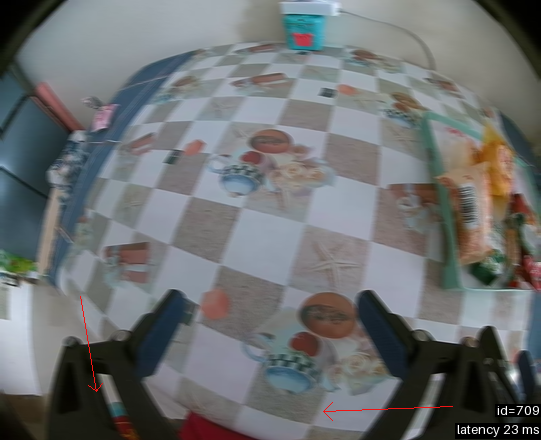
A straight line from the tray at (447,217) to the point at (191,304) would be 26.9 cm long.
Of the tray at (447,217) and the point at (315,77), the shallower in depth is the tray at (447,217).
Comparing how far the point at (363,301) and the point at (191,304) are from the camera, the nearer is the point at (363,301).
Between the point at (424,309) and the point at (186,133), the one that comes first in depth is the point at (424,309).
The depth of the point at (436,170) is 17.3 cm.
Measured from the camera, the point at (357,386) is 13.5 cm away.
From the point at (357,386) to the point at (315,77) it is 40.8 cm.
